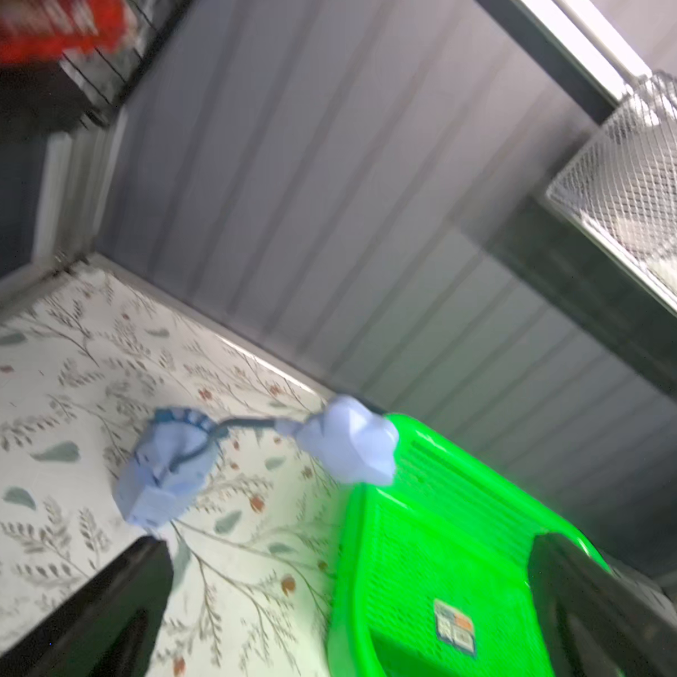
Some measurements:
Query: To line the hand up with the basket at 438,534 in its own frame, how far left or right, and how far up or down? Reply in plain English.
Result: You'd move 11.6 centimetres right and 33.4 centimetres down.
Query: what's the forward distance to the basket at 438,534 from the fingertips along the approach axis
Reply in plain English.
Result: Estimated 25.7 centimetres.
